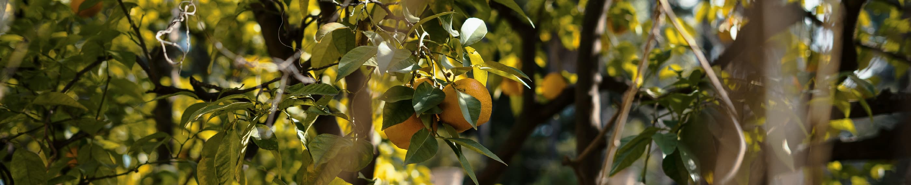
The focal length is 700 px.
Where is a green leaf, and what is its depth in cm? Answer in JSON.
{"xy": [219, 109], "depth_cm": 70.7}
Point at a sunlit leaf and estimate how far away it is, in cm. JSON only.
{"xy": [475, 148], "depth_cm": 71.7}
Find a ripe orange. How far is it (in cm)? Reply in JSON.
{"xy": [405, 126], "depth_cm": 77.8}
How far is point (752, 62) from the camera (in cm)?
84.2
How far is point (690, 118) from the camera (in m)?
1.159
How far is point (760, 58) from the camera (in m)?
0.850
